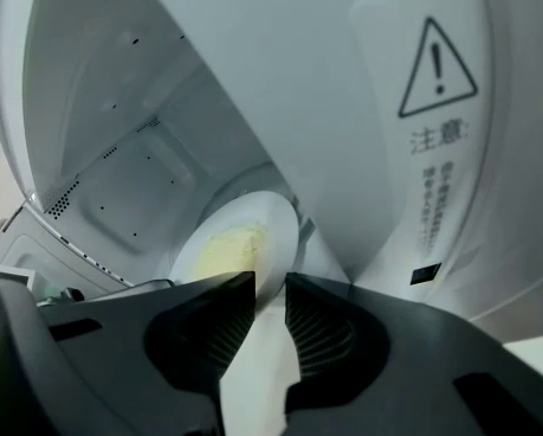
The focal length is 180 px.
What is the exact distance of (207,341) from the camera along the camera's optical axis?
70 mm

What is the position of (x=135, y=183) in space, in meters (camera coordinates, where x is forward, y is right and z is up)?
(0.269, -0.243, 0.055)

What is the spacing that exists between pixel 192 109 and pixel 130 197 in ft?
0.634

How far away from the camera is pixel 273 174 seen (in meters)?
0.250

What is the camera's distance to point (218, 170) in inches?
14.59

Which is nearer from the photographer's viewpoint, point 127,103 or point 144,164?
point 127,103

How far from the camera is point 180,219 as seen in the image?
314 mm

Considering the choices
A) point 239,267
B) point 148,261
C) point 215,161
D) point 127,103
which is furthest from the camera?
point 215,161

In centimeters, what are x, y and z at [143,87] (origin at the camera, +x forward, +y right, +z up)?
(16.9, -17.5, 16.9)

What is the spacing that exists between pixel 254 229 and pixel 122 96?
230mm

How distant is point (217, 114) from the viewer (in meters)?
0.281

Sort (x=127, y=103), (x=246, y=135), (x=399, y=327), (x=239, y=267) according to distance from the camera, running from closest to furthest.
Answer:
(x=399, y=327)
(x=239, y=267)
(x=127, y=103)
(x=246, y=135)

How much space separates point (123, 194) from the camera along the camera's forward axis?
24.7 cm

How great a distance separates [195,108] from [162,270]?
0.285 m

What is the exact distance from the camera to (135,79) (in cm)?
13.7

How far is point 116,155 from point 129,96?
0.376 feet

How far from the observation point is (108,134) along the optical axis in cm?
20.0

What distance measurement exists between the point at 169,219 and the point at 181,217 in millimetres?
24

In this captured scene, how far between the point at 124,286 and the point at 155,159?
235 millimetres

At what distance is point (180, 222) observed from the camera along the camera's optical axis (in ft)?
1.009

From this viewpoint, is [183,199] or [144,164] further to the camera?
[183,199]

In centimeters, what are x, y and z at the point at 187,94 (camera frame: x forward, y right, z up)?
(25.1, -15.1, 21.3)

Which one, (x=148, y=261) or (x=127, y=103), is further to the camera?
(x=148, y=261)
